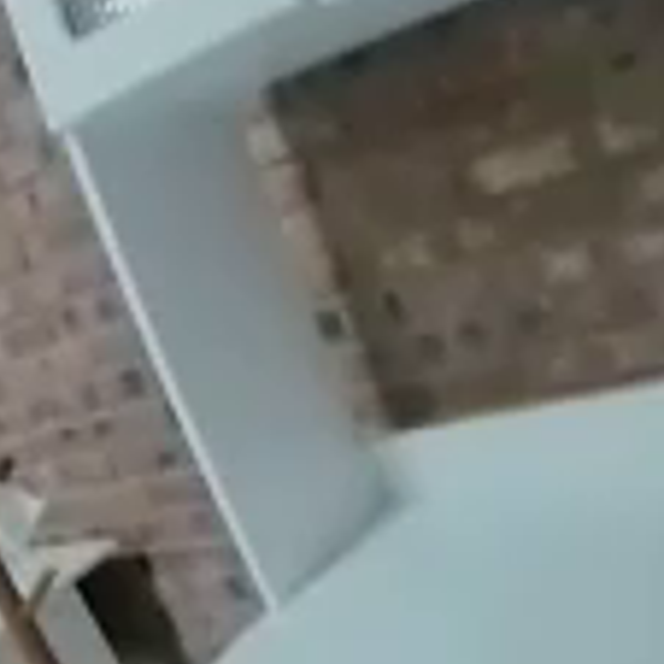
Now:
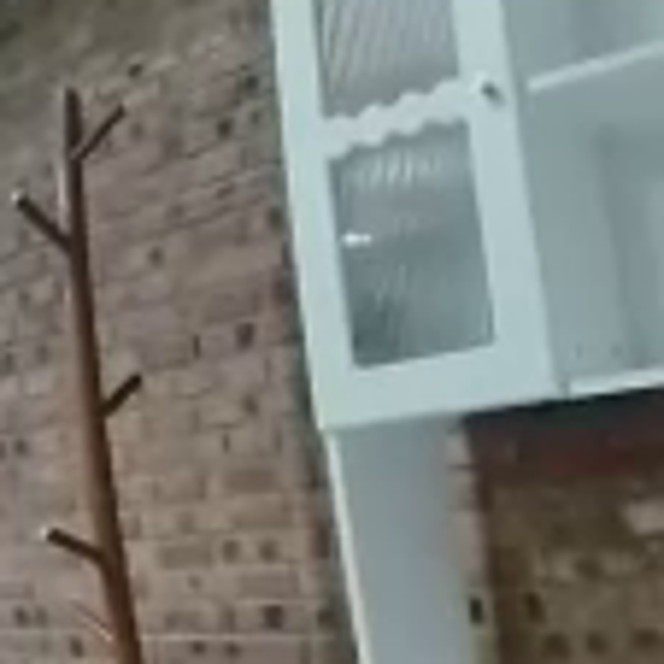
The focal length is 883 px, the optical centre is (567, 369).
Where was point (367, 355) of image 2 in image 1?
[81, 20]
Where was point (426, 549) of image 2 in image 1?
[242, 258]
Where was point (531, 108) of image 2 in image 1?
out of view
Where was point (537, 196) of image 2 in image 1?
out of view
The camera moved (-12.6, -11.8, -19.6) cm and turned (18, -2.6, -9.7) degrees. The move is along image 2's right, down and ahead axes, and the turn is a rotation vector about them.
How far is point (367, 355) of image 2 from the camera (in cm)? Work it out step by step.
In image 1: (81, 20)
Lens distortion: too large to triangulate
Depth by eye ≈ 95.6 cm
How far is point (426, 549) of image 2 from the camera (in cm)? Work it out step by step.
In image 1: (242, 258)
Lens distortion: too large to triangulate
Depth by eye ≈ 110.5 cm
